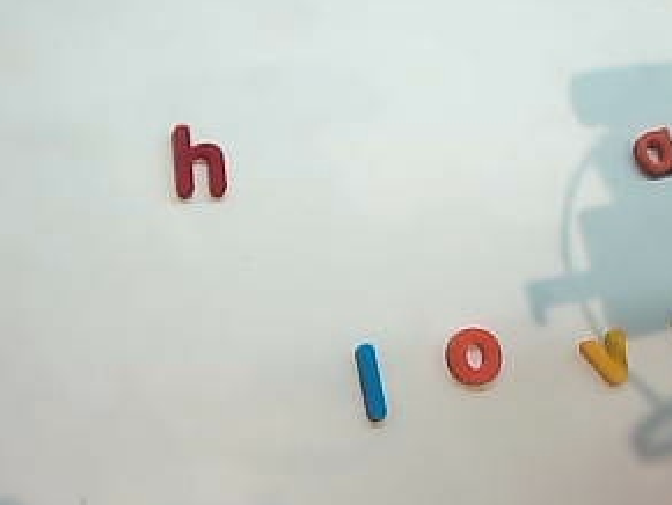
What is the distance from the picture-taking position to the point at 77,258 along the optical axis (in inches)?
17.07

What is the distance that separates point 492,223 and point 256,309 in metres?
0.119

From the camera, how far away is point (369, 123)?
0.485 m

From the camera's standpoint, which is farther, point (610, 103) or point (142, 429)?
point (610, 103)

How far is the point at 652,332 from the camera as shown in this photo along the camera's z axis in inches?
19.30

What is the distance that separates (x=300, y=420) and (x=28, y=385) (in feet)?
0.344

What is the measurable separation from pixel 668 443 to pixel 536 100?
0.569 feet

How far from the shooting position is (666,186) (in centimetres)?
51.7

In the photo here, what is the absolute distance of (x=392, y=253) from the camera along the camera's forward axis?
46.8 centimetres

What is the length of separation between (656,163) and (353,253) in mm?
167

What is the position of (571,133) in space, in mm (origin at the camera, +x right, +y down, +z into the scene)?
(116, -59, 511)

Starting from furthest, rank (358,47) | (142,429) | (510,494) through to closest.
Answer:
(358,47), (510,494), (142,429)

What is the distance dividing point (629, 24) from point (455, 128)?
12.5 centimetres

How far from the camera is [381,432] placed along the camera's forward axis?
17.48 inches

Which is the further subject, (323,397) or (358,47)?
(358,47)

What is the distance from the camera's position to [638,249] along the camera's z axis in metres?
0.502

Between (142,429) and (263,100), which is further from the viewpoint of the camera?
(263,100)

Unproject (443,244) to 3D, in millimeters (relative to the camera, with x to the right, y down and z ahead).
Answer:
(49, -4, 476)

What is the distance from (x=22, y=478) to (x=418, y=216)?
19.4cm

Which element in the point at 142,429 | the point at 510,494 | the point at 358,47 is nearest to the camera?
the point at 142,429

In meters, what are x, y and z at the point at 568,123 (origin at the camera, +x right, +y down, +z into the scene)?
(0.116, -0.064, 0.513)

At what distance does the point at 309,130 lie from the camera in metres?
0.476

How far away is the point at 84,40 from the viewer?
461 mm
